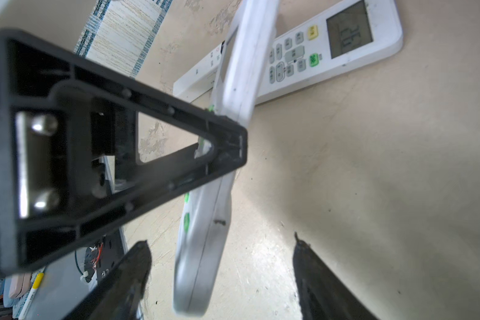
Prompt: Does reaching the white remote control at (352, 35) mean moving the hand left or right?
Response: right

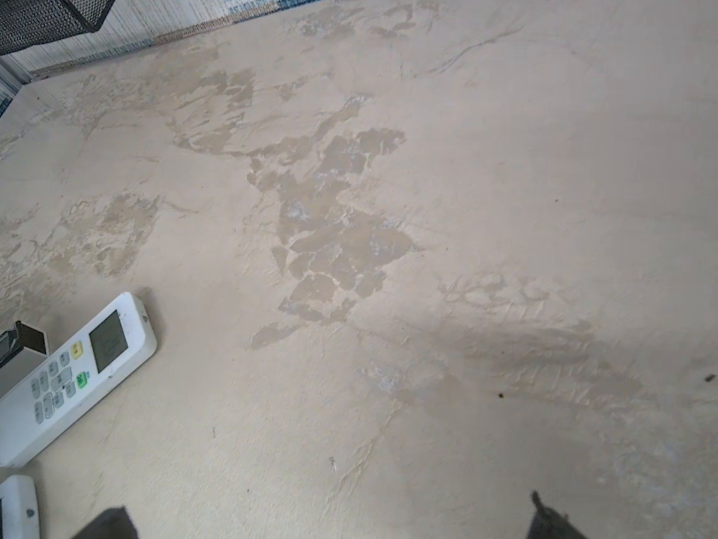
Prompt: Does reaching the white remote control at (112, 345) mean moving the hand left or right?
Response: left

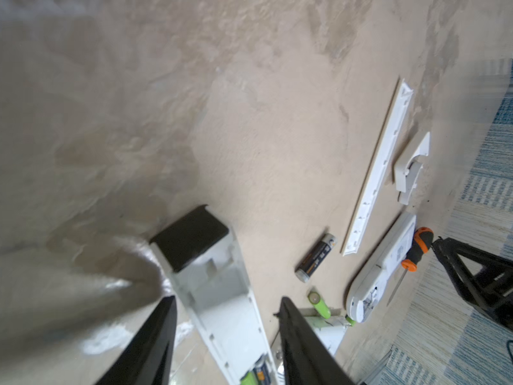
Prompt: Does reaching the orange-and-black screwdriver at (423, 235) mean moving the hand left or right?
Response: right

